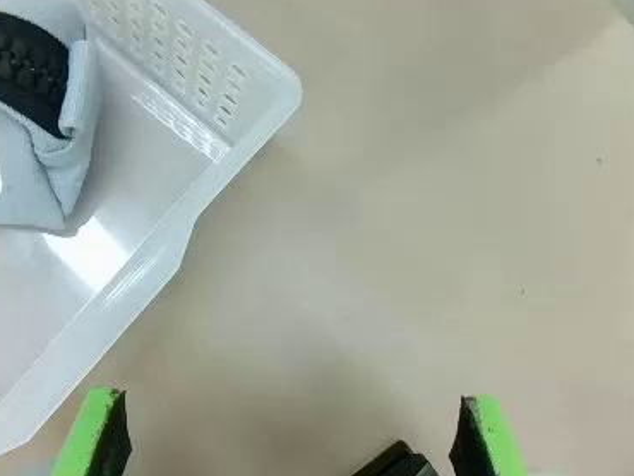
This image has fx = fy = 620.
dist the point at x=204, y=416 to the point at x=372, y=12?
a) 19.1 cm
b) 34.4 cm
a
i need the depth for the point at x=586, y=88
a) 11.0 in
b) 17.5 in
a
